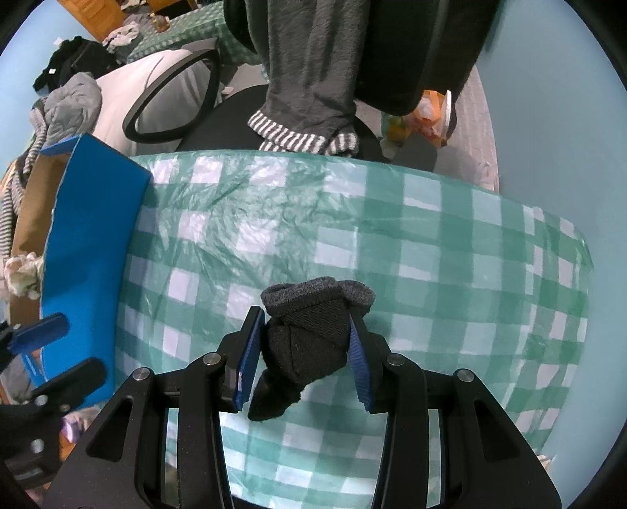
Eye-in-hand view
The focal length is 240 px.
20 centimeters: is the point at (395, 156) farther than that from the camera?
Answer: Yep.
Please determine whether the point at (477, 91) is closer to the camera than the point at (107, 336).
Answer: Nope.
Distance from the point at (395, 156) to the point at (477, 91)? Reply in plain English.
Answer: Around 67.9 centimeters.
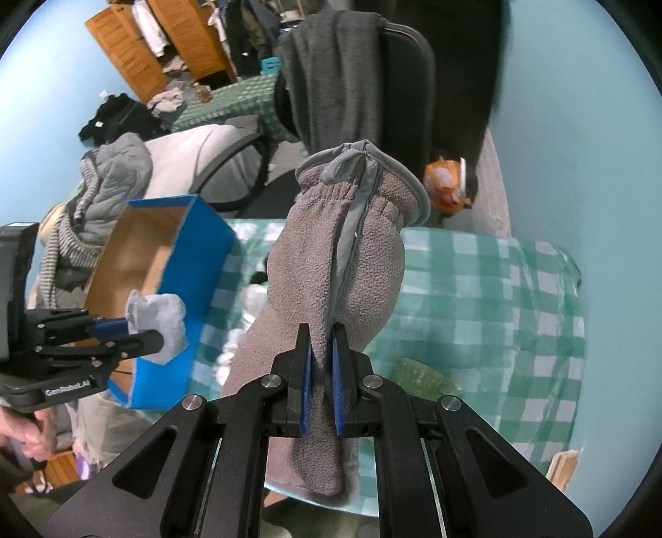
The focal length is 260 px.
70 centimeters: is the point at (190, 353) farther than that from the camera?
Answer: Nope.
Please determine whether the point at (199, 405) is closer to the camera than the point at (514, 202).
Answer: Yep.
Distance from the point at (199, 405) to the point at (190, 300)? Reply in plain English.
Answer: Around 30.4 centimeters.
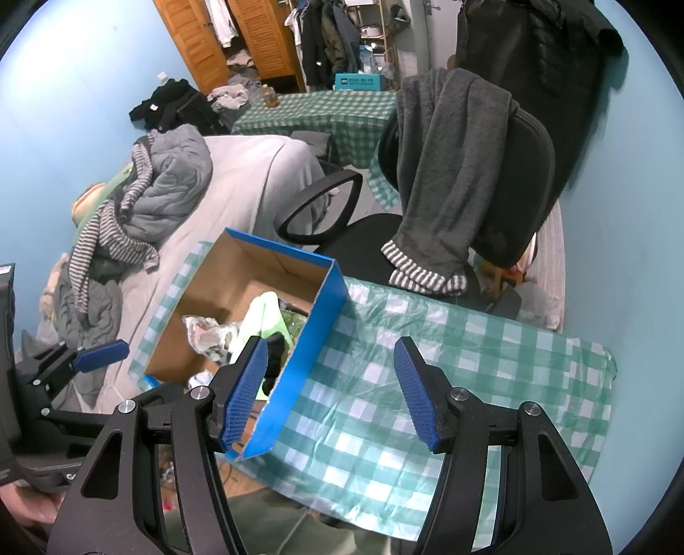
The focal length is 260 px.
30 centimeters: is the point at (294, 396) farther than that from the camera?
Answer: Yep.
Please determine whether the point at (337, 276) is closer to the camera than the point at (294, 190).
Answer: Yep.
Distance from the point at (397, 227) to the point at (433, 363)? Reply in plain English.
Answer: Around 49.9 centimeters.
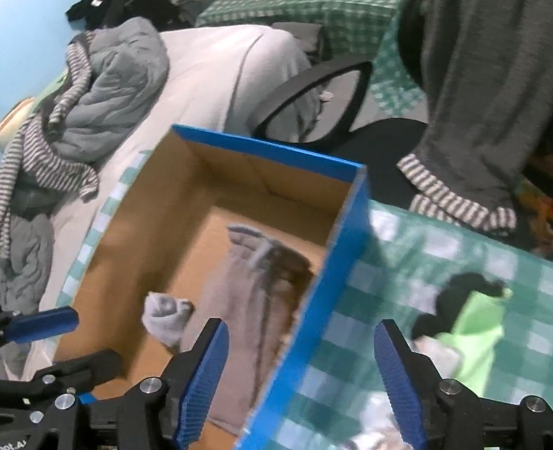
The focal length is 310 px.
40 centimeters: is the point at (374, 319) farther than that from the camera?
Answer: Nope.
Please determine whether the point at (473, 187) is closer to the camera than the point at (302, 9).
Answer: Yep.
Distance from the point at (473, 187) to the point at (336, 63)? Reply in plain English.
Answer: Around 36.3 centimeters.
